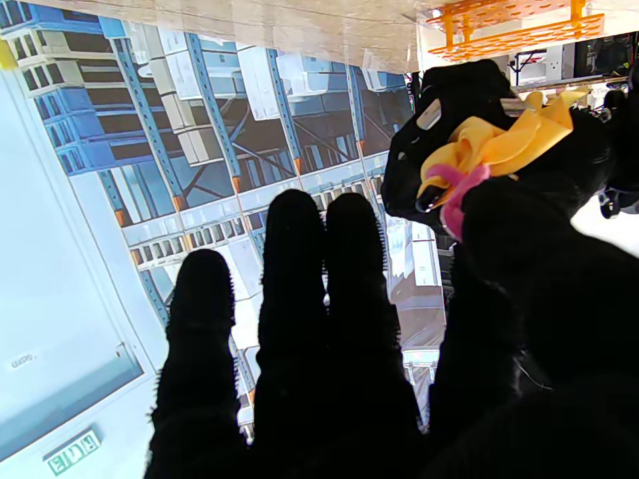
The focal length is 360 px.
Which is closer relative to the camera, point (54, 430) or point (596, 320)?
point (596, 320)

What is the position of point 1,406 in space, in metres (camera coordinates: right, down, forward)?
(-0.293, 0.155, 0.368)

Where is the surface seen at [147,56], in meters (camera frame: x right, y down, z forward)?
(-0.212, -0.228, 0.478)

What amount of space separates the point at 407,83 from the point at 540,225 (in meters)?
1.09

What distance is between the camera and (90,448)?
0.42 meters

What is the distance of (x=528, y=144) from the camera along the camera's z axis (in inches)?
5.86

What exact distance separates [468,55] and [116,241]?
0.55 m

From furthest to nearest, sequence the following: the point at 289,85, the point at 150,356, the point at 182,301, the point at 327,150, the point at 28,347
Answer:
the point at 327,150
the point at 289,85
the point at 150,356
the point at 28,347
the point at 182,301

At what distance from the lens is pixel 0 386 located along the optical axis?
1.209ft

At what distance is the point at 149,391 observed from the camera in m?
0.46

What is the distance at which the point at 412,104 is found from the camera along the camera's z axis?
1055 mm

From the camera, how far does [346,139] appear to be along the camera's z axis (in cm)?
79.4

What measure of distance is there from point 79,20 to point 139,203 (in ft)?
0.67

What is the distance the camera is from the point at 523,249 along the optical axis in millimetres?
63

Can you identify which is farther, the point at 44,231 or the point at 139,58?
the point at 139,58

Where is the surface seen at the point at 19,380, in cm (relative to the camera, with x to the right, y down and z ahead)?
(-28.4, 13.5, 37.8)

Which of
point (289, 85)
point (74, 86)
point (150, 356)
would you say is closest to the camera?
point (74, 86)

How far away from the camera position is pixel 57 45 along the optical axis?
1.341 feet

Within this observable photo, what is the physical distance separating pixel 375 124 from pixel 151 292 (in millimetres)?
647

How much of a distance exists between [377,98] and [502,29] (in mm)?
404

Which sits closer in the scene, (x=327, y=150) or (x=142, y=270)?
(x=142, y=270)

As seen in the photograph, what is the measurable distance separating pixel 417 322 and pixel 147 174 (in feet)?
2.92

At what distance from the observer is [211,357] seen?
0.10 meters
